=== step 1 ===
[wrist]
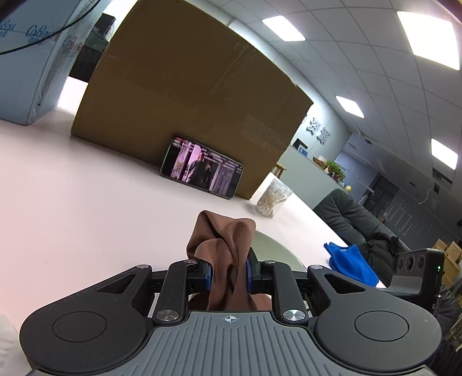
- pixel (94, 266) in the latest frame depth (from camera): 14 centimetres
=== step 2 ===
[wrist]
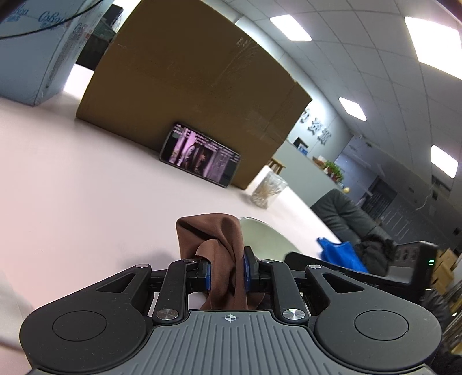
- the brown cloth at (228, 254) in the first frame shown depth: 12 centimetres
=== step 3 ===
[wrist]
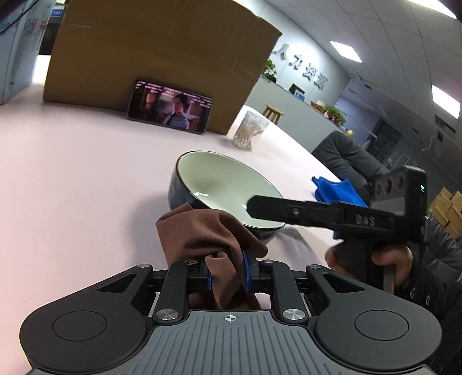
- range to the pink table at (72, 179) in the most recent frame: 18 centimetres
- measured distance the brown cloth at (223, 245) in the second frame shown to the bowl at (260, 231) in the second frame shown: 13 centimetres
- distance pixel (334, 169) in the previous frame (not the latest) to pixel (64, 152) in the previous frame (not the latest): 450 centimetres
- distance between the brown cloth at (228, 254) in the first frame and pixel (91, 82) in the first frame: 34 centimetres
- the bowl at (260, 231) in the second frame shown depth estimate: 25 centimetres
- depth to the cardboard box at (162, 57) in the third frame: 33 centimetres
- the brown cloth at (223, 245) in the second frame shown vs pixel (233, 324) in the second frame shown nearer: pixel (233, 324) in the second frame shown
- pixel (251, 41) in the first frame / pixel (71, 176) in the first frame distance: 457 centimetres
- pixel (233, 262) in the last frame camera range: 12 centimetres
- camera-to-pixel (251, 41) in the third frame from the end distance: 347 centimetres
